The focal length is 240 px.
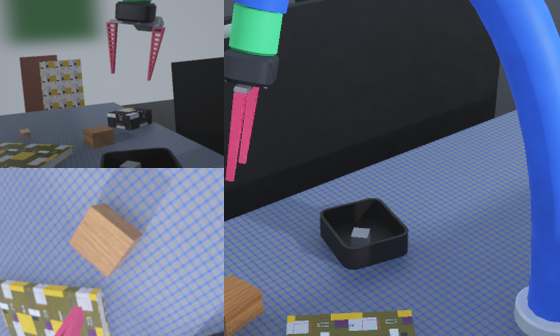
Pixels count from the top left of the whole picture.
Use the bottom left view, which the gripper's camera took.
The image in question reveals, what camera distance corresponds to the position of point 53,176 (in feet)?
0.925

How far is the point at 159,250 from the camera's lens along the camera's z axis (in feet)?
0.820

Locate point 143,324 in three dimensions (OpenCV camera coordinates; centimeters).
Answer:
(3.7, 9.1, 28.6)

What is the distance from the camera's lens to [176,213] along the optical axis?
0.231 m

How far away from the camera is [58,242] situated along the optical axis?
304 millimetres

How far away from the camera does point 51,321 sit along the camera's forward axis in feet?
1.085

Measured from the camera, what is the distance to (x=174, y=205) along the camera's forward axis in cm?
23.0

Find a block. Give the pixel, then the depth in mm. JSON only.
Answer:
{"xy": [105, 238], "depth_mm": 237}

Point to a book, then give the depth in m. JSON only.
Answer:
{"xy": [45, 315], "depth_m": 0.332}

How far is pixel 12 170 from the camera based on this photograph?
12.20 inches

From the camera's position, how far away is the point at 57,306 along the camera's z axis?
12.43 inches
